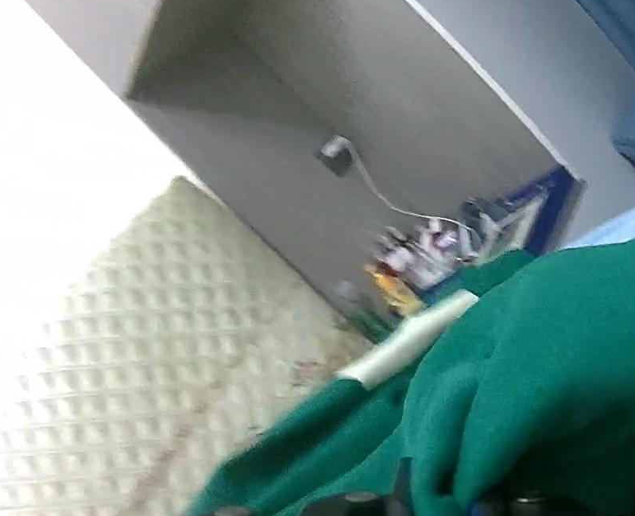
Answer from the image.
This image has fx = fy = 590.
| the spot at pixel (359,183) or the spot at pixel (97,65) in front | the spot at pixel (97,65) |
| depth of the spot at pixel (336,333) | 1.28 meters |
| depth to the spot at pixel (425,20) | 1.20 meters |
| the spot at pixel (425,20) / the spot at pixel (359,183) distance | 0.48 meters |
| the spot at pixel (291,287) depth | 1.28 meters |
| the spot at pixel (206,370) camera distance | 1.12 meters |
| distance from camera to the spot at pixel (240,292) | 1.22 meters |
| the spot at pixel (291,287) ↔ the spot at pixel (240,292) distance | 0.12 meters |
